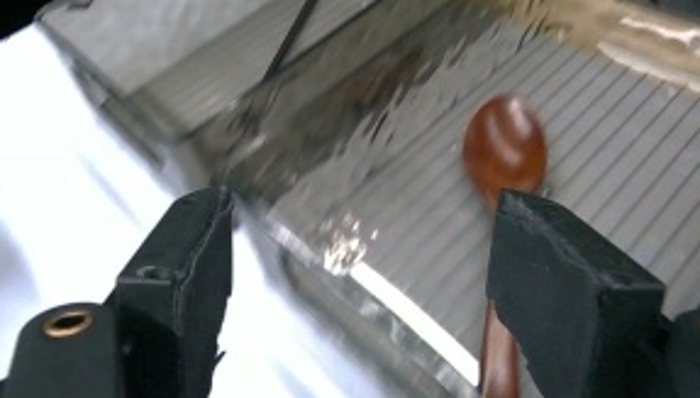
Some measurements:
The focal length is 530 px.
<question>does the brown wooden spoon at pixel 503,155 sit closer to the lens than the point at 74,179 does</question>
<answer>yes</answer>
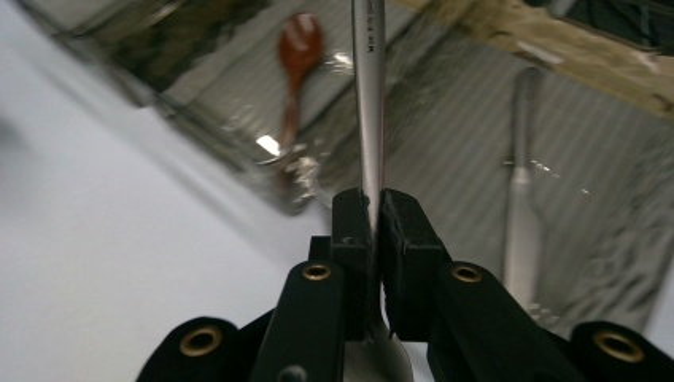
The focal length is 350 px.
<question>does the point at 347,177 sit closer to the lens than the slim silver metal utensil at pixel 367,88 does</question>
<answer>no</answer>
